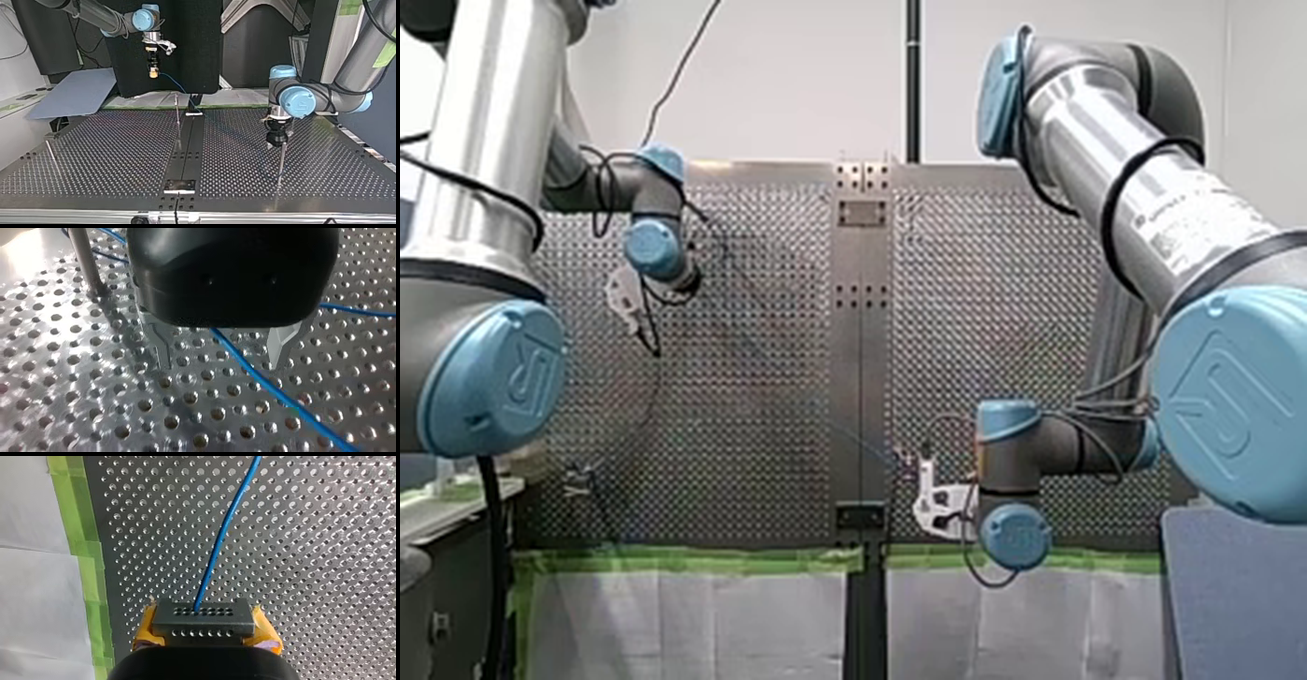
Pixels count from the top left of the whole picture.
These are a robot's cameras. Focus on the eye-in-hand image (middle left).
The range from the camera to the spot at pixel <255, 339> is 210 mm.
In camera coordinates, the metal post seen at <86, 260> has a depth of 206 mm.
The camera sees the spot at pixel <28, 377> at a depth of 184 mm.
Of the spot at pixel <189, 417> and the spot at pixel <305, 343>, the more remote from the camera is the spot at pixel <305, 343>.
Measured from the camera, the spot at pixel <46, 277> is 241 mm away.
A straight line from the metal post seen at <86, 260> to the spot at pixel <189, 417> would be 134 mm long.
Measured from the camera, the spot at pixel <51, 291> is 232 mm away.
The distance between the camera and the spot at pixel <20, 405> comes out to 172 mm.
